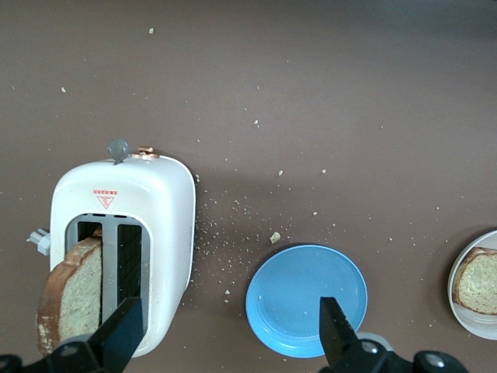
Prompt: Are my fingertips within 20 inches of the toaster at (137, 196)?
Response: yep

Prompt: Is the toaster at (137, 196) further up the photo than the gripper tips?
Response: yep

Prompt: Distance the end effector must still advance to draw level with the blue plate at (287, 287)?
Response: around 32.5 centimetres

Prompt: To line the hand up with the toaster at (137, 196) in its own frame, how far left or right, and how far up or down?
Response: 10.7 centimetres to the left, 4.3 centimetres up

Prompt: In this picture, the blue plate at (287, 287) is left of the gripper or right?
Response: right

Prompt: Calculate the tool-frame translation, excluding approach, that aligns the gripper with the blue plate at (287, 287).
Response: 7.0 centimetres to the right, 12.9 centimetres down

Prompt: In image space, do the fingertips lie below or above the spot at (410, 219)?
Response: below

